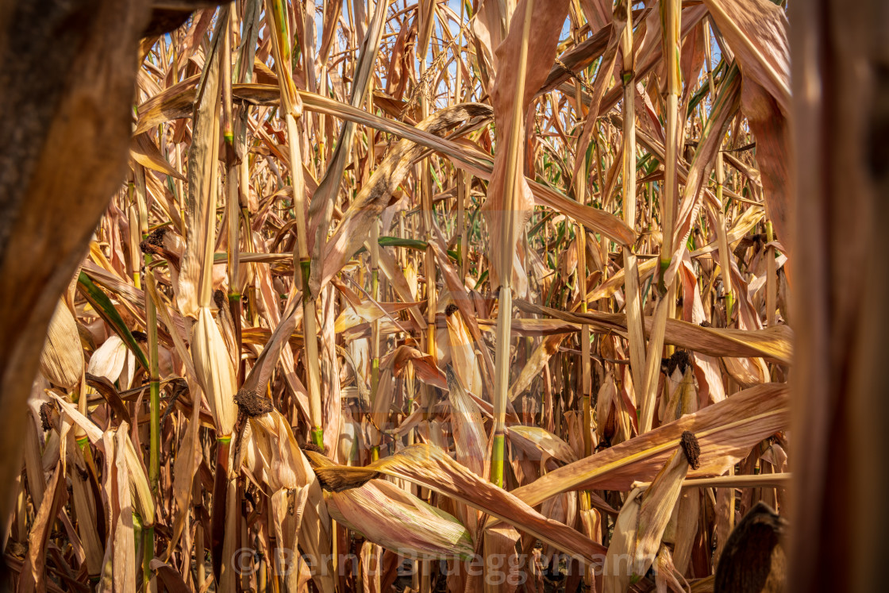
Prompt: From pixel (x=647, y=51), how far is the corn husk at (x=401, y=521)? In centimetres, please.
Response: My estimate is 80 centimetres.

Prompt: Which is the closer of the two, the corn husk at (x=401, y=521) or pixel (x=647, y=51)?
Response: The corn husk at (x=401, y=521), it seems.

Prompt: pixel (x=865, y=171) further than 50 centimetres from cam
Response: No

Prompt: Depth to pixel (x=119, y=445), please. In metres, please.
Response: Close to 1.02 metres.

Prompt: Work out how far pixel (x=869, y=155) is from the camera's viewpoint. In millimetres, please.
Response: 316 millimetres or so.

